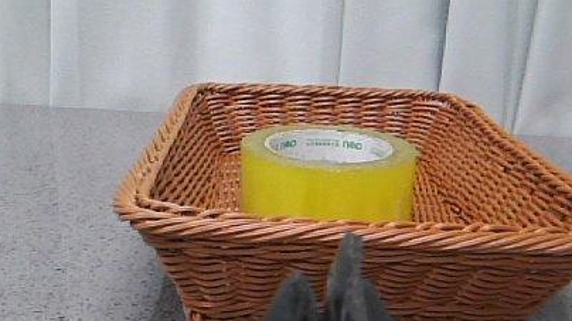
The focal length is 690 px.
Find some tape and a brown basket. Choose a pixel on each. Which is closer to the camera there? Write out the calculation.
Tape: at (300, 170), depth ≈ 38.6 cm
Brown basket: at (506, 229), depth ≈ 30.7 cm
Depths: 30.7 < 38.6
Answer: brown basket
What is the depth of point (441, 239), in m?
0.296
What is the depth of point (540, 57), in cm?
79.2
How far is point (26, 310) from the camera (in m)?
0.343
